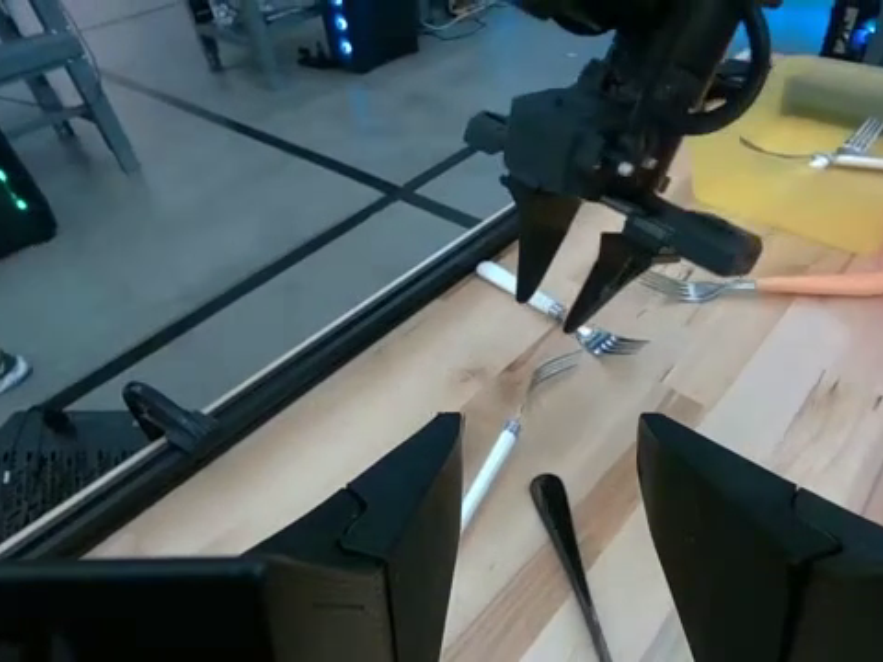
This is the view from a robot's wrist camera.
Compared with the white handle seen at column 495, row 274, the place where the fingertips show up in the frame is lower.
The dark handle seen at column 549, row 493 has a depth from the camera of 34 cm.
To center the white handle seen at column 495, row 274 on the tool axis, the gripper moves 1 cm left and 6 cm down.
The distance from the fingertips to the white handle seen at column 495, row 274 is 39 cm.
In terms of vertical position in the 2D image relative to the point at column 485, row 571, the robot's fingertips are further up.
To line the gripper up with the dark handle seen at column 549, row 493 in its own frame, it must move 15 cm down.
